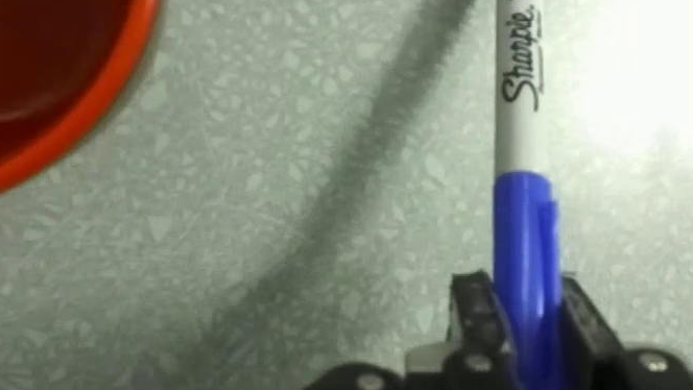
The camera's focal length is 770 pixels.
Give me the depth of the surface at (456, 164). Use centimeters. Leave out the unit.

21.3

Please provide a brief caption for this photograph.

Gripper holding a Sharpie marker

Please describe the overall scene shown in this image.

A dark mechanical gripper at the bottom of the view holds a white Sharpie marker by its blue cap above a pale, speckled surface. Part of a round red-orange object is visible in the upper left corner. A dark shadow stretches across the surface, and a bright glare appears on the right.

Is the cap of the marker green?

No, the cap is blue.

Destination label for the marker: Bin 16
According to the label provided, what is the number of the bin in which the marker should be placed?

The marker should be placed in bin 16.

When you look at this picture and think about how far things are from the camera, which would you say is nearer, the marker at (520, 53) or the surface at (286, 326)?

marker at (520, 53)

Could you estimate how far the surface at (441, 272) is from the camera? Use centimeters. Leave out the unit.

21.5

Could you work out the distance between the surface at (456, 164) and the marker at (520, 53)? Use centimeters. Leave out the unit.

4.2

